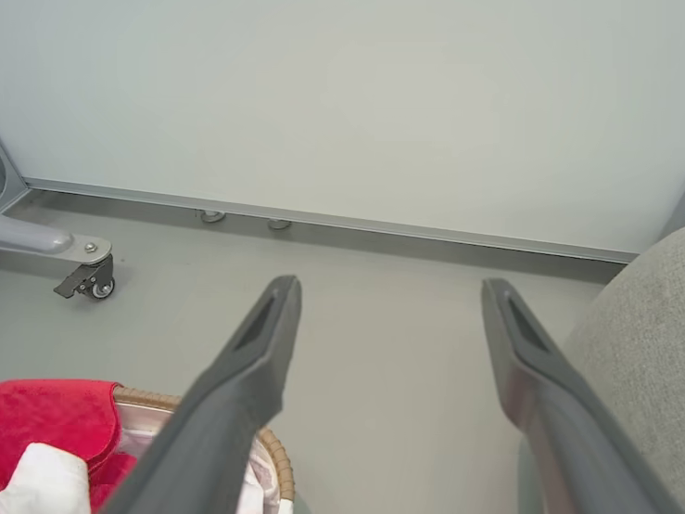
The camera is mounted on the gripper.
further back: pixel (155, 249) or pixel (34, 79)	pixel (155, 249)
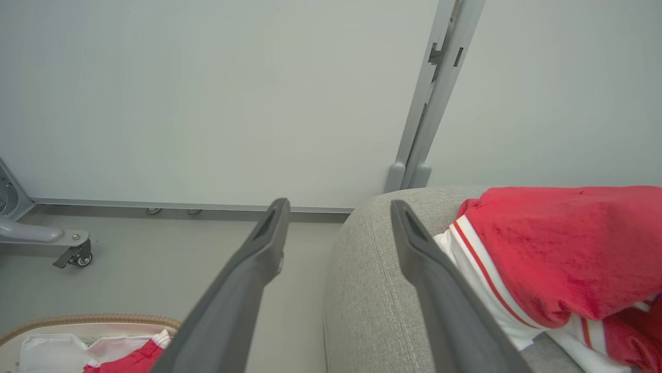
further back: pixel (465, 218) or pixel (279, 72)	pixel (279, 72)
